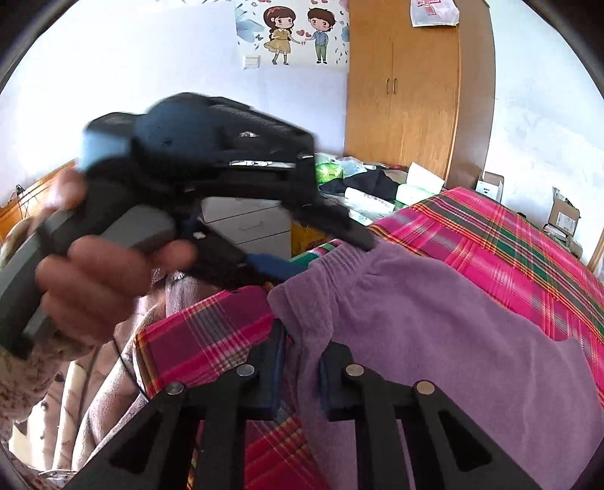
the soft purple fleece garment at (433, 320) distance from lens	141 mm.
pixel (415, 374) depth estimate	115 mm.
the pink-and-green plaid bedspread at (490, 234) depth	292 mm.
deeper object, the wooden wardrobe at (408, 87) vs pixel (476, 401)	The wooden wardrobe at (408, 87).
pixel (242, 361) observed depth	148 mm.
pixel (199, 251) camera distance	143 mm.
